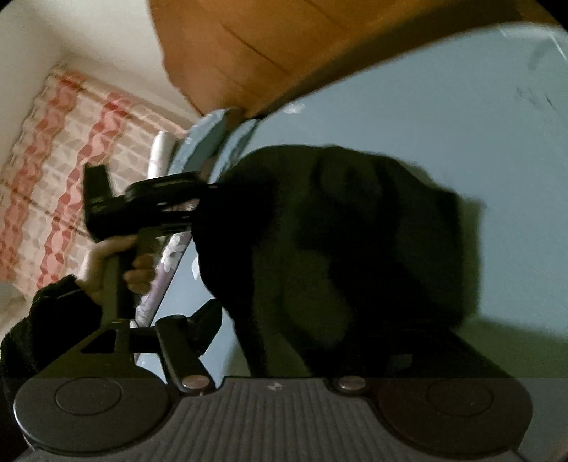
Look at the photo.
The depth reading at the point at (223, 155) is 964 millimeters.
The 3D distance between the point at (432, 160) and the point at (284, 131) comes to 419 millimeters.
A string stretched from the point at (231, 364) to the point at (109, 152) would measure 2508 millimeters.
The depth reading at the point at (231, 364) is 278 millimeters.
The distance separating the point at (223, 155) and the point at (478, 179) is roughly 952 millimeters.
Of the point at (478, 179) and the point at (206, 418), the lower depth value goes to the point at (206, 418).
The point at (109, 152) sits 2013 millimeters from the camera.
